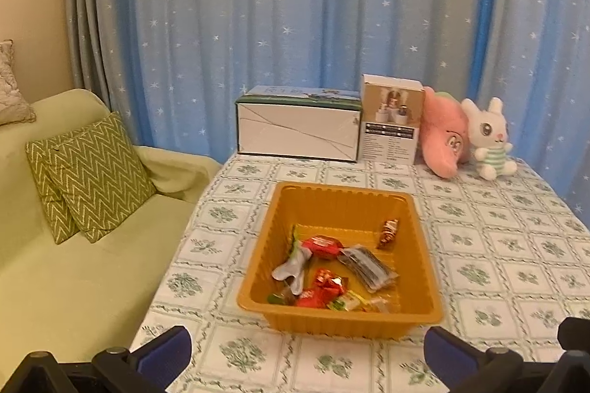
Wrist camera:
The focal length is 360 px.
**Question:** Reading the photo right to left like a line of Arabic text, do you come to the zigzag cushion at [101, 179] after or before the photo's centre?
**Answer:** After

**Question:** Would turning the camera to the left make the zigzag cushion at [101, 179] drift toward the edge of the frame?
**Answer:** No

